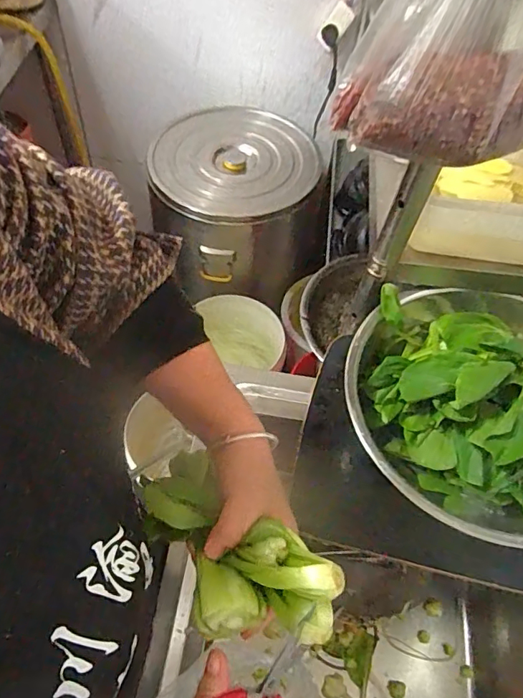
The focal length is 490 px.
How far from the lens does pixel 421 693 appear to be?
69.3 centimetres

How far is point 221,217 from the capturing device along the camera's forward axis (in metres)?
1.31

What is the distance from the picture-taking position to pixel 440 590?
0.75 metres

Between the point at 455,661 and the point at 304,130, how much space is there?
4.537ft

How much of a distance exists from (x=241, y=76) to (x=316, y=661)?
4.895 feet

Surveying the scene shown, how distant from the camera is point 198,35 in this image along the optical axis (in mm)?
1484

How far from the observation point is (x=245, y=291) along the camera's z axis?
1.48 m

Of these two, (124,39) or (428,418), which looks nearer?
(428,418)

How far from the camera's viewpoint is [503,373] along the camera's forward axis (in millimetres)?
618

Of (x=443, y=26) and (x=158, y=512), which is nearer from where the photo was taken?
(x=158, y=512)

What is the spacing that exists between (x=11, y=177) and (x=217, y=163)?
1.19m

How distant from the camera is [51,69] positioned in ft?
4.50

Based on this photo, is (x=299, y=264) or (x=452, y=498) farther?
(x=299, y=264)

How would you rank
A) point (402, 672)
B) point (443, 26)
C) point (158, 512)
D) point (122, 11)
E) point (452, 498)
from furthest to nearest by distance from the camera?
point (122, 11)
point (402, 672)
point (452, 498)
point (443, 26)
point (158, 512)

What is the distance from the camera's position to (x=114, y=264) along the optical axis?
14.66 inches

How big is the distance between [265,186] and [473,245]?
79.3cm

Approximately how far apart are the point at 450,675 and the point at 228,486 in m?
0.61

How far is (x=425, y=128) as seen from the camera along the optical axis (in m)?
0.48

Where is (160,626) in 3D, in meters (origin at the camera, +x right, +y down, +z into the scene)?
(-0.127, 0.346, 0.546)

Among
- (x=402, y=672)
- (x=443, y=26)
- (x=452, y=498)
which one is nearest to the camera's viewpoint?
(x=443, y=26)

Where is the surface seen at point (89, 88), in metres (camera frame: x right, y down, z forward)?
(-0.525, -0.745, 1.556)

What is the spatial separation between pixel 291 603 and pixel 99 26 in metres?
1.62

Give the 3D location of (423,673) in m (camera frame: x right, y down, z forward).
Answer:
(0.249, 0.509, 0.708)
